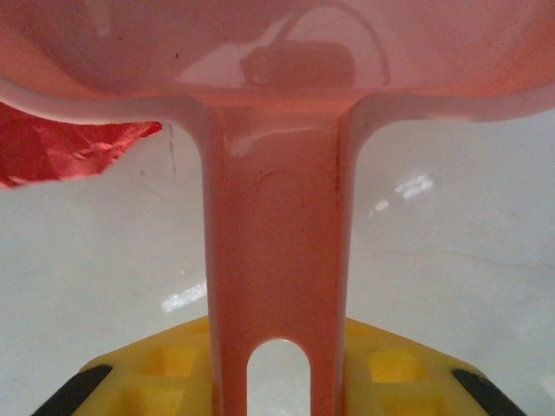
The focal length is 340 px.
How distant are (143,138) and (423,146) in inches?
3.48

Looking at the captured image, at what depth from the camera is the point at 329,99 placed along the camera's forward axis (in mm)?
98

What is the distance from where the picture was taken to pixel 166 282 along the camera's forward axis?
0.423 ft

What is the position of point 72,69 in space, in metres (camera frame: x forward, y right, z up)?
(0.087, -0.053, 0.036)

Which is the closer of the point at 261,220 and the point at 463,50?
the point at 261,220

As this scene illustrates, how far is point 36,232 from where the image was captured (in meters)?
0.121

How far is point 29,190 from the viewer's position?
0.115m

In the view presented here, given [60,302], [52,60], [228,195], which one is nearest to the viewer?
[228,195]

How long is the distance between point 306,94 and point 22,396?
18.1 cm

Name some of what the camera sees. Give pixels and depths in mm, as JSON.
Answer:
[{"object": "dustpan", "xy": [277, 225], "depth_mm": 63}, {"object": "red scrap", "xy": [61, 152], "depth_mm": 102}]

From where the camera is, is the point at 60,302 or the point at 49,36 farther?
the point at 60,302

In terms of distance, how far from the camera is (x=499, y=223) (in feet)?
0.385

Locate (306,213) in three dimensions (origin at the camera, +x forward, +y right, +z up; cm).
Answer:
(6.3, 0.6, -0.1)

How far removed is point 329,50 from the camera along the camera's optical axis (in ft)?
0.307

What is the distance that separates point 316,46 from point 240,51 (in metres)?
0.021

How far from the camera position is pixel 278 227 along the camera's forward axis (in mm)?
63

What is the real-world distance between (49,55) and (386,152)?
96 mm

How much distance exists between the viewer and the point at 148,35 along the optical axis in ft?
0.302
